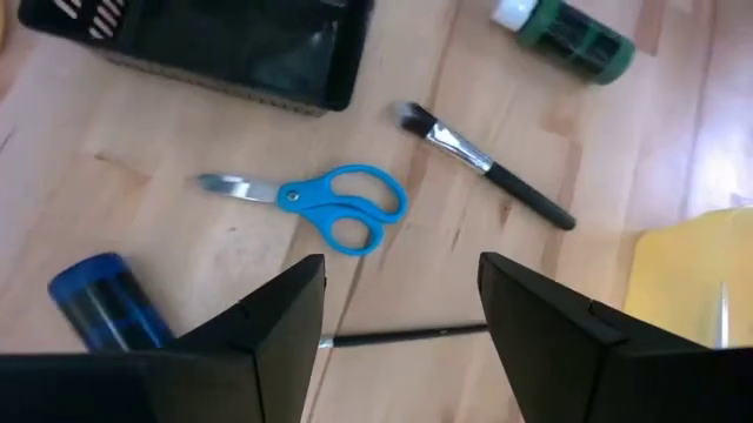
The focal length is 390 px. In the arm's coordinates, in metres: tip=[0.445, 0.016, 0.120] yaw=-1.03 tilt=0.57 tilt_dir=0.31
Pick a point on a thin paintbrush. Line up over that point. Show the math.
Thin paintbrush: at (405, 336)
Going straight down, the gripper lands at: (361, 280)
Error right in the image: about 0.027 m
Error up in the image: about -0.033 m
Image right, in the arm's axes = (cos(yaw), sin(yaw)) = (cos(-1.03), sin(-1.03)) = (0.515, -0.857)
Image up, in the arm's axes = (-sin(yaw), cos(yaw)) = (0.857, 0.515)
Move = error right * image right + error up * image up = 0.027 * (0.515, -0.857) + (-0.033) * (0.857, 0.515) = (-0.014, -0.040) m
Target = tip + move = (0.445, 0.016) + (-0.014, -0.040) = (0.431, -0.024) m
Distance to move = sqrt((-0.014)^2 + (-0.040)^2) = 0.042 m
Lined up before moving (within 0.02 m)? 0.042 >= 0.02, so no
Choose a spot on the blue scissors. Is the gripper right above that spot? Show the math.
Blue scissors: at (335, 206)
Going straight down, the gripper lands at: (361, 280)
Error right in the image: about -0.018 m
Error up in the image: about 0.044 m
Image right, in the arm's axes = (cos(yaw), sin(yaw)) = (cos(-1.03), sin(-1.03)) = (0.515, -0.857)
Image up, in the arm's axes = (-sin(yaw), cos(yaw)) = (0.857, 0.515)
Move = error right * image right + error up * image up = -0.018 * (0.515, -0.857) + 0.044 * (0.857, 0.515) = (0.028, 0.038) m
Target = tip + move = (0.445, 0.016) + (0.028, 0.038) = (0.473, 0.054) m
Distance to move = sqrt(0.028^2 + 0.038^2) = 0.047 m
Lined up (within 0.02 m)? 0.047 >= 0.02, so no
